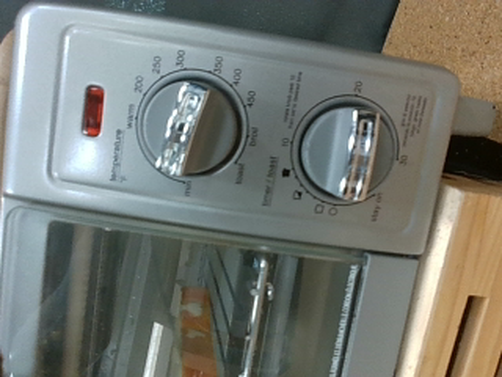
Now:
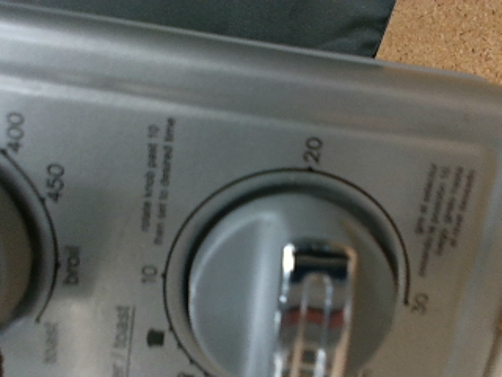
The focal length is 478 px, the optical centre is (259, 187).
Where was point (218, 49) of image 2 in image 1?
[320, 44]
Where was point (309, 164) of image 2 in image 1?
[356, 92]
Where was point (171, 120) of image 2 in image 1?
[300, 72]
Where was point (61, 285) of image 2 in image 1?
[248, 145]
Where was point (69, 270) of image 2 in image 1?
[252, 139]
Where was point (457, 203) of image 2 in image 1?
[419, 112]
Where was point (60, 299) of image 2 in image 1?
[247, 152]
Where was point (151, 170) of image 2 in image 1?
[290, 94]
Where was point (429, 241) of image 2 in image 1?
[407, 130]
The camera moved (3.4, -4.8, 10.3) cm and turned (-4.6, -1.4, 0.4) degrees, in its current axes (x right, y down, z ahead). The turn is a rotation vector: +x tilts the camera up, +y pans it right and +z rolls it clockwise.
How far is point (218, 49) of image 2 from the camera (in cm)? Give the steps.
In image 1: (320, 44)
Lens distortion: small
Without the rotation = (320, 44) rotated by (4.6, 1.4, -0.4) degrees = (333, 0)
Parallax in x = 333 - 218 = 115 px
Pixels from centre = 333 - 259 = 74 px
Depth = (focal length · move right - pixels from centre · move ahead) / parallax = (478 · 3.4 - 74 · 10.3) / 115 = (1625.2 - 762.2) / 115 = 863 / 115 = 7.5 cm
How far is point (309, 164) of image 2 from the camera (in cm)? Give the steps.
In image 1: (356, 92)
Lens distortion: small
Without the rotation = (356, 92) rotated by (4.6, 1.4, -0.4) degrees = (369, 50)
Parallax in y = 50 - 164 = -114 px
Pixels from centre = 50 - 187 = -137 px
Depth = (focal length · move down - pixels from centre · move ahead) / parallax = (478 · (-4.8) - (-137) · 10.3) / (-114) = (-2294.4 - (-1411.1)) / (-114) = -883.3 / (-114) = 7.7 cm
